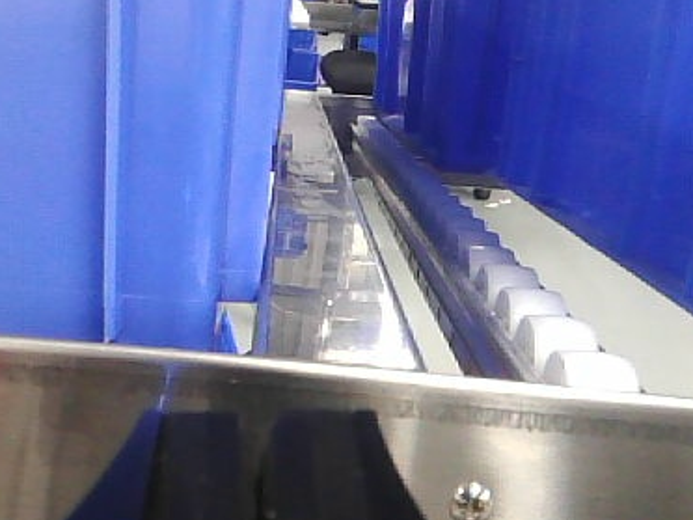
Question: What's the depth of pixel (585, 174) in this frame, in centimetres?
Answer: 48.8cm

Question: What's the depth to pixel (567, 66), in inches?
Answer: 20.1in

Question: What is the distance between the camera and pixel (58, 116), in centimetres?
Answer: 21.9cm

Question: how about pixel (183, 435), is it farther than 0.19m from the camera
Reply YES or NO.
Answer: NO

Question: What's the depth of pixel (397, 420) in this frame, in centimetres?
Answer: 21.6cm

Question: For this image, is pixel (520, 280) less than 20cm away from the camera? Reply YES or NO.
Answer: NO

